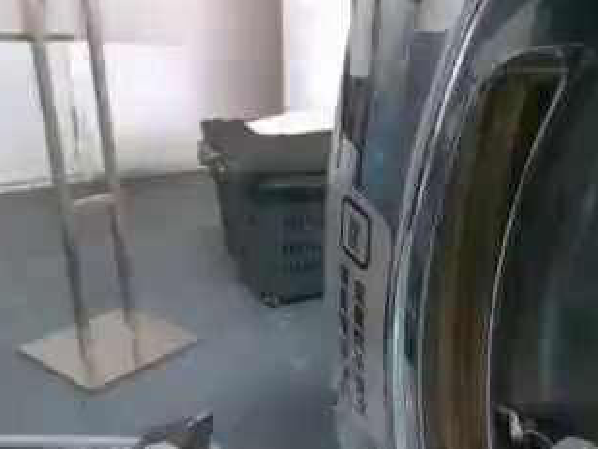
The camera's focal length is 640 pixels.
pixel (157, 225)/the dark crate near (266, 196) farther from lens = Pixel (157, 225)
